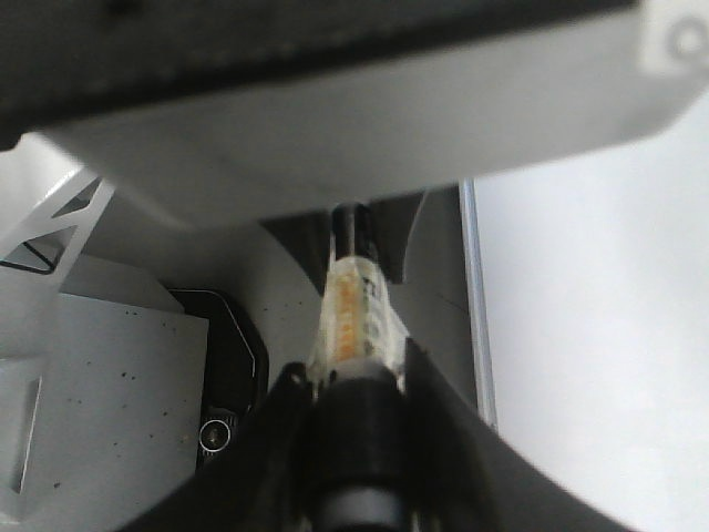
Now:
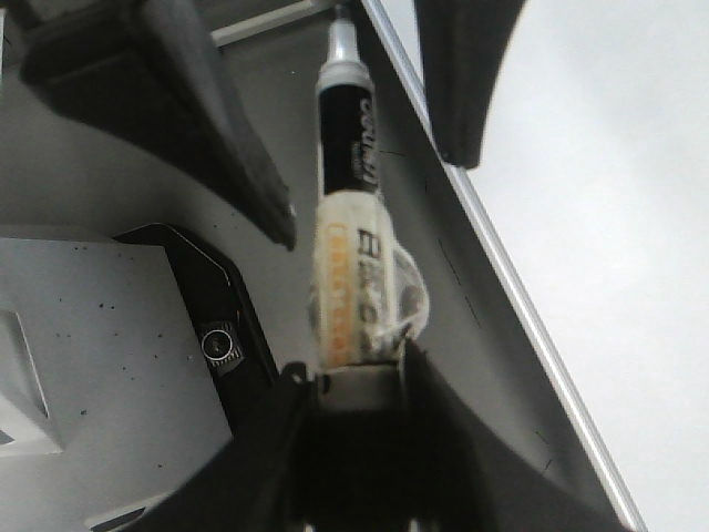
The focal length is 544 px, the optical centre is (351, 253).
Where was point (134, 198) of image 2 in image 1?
[207, 256]
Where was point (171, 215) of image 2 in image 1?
[232, 283]
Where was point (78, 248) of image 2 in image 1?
[128, 314]
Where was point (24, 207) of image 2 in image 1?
[112, 226]
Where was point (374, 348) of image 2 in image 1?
moved
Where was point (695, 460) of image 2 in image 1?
out of view
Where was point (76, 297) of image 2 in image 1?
[105, 363]
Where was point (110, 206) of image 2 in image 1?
[183, 254]
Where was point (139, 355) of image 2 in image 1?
[135, 432]
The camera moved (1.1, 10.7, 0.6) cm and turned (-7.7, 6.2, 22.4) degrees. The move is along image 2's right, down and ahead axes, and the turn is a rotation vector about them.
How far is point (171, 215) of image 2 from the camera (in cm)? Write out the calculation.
Match in image 1: (232, 283)
Lens distortion: small
Corrected for the turn = (232, 283) rotated by (7.7, -6.2, -22.4) degrees = (178, 267)
Shift in y = 267 - 215 = 52 px
Pixels from centre = 267 - 253 = 14 px
Depth = (focal length * move down - pixels from centre * move ahead) / shift = (544 * 10.7 - 14 * 0.6) / 52 = (5820.8 - 8.4) / 52 = 5812.4 / 52 = 111.8 cm
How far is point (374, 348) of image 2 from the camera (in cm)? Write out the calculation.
Match in image 1: it moved, so can't triangulate
Estimated depth ≈ 11.6 cm
